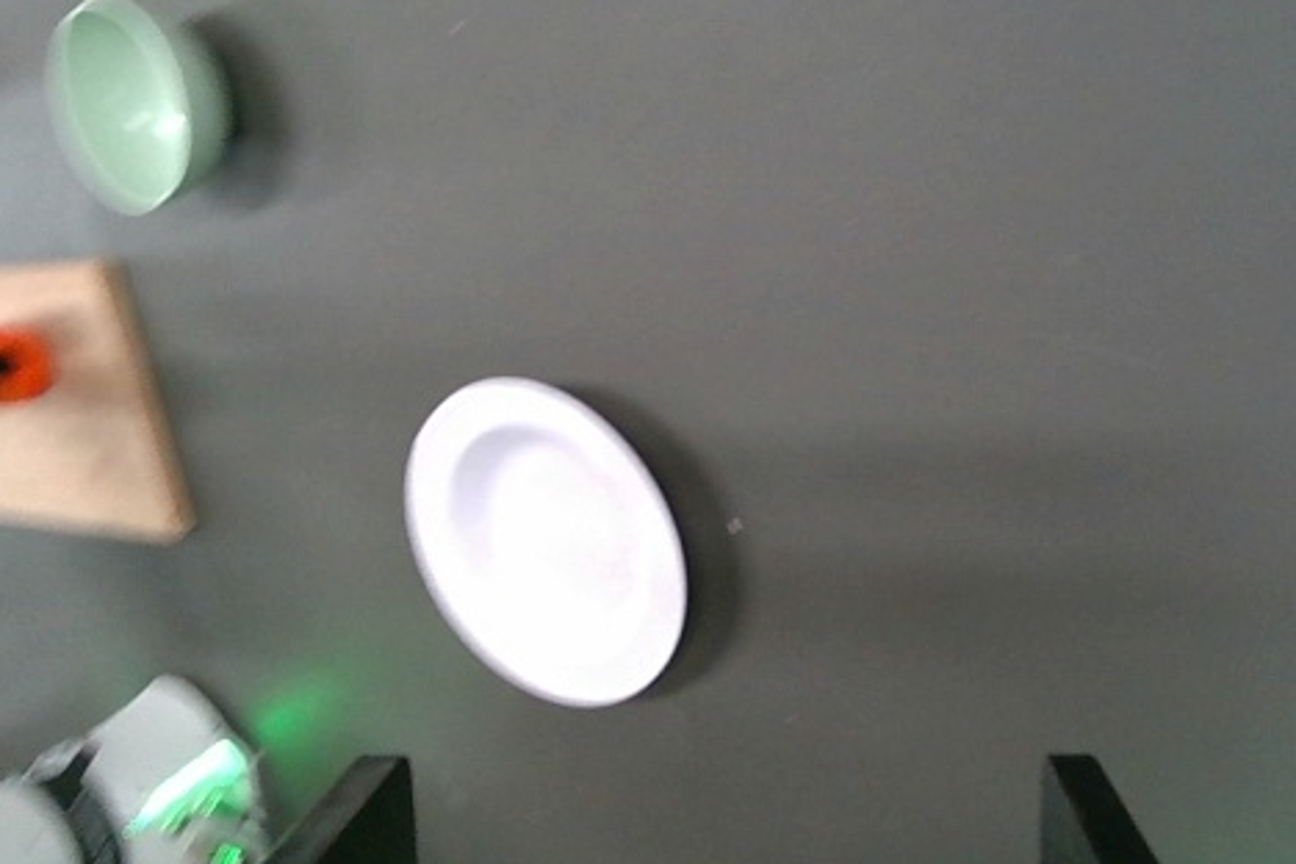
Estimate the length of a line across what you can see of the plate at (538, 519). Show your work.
Real span ≈ 22.0 cm
Edges: (468, 386), (624, 698)
Span in pixels = √((624 - 468)² + (698 - 386)²) = 349 px
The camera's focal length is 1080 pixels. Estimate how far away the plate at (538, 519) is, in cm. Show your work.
Depth = focal length × real span / span in pixels = 1080 × 22.0 / 349 = 68.1 cm
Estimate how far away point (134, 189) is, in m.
0.74
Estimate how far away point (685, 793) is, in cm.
73.4
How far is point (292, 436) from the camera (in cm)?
82.2
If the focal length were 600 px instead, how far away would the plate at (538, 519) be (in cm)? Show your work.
Depth = focal length × real span / span in pixels = 600 × 22.0 / 349 = 37.8 cm
